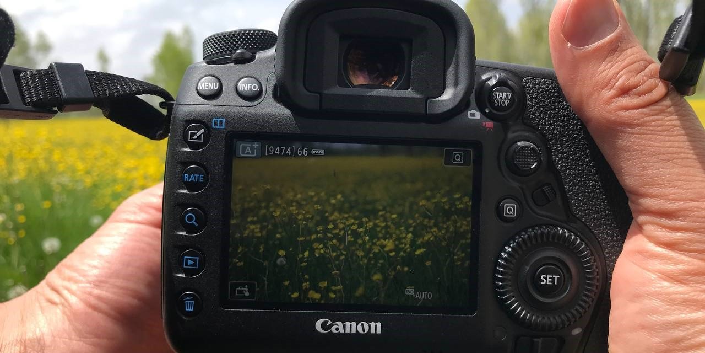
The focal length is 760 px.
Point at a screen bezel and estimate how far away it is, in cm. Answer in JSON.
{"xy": [354, 308], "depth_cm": 21.7}
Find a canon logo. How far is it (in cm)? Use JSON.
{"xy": [347, 327], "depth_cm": 21.6}
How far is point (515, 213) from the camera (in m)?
0.217
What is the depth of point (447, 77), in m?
0.215
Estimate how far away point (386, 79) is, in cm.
22.1
